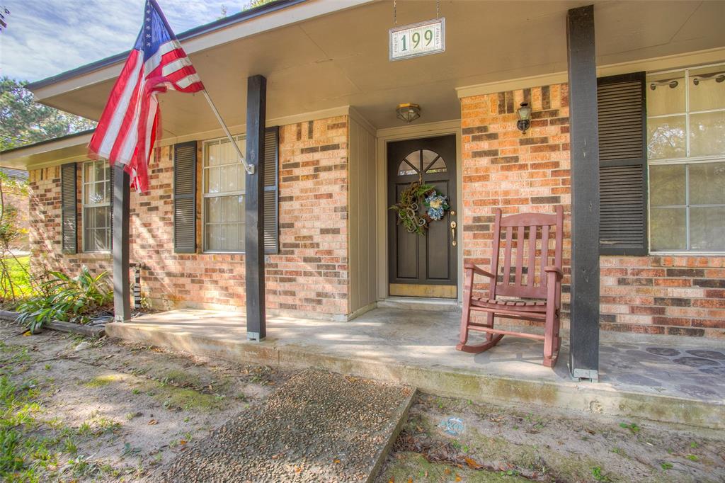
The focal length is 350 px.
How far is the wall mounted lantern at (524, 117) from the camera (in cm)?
319.4
